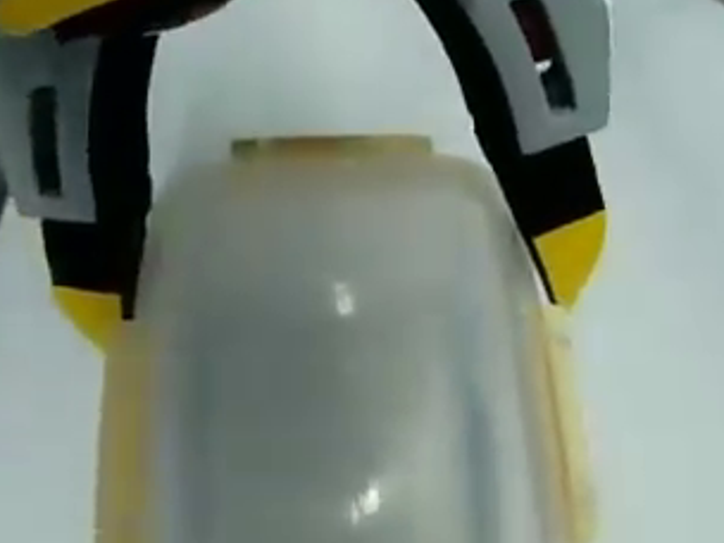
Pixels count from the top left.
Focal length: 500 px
Camera-to-pixel (682, 110) range? Answer: 312 millimetres.
Calculate the distance from pixel (470, 3) to pixel (682, 110). Answer: 338 millimetres.
depth from camera for pixel (470, 3) Answer: 72 millimetres.
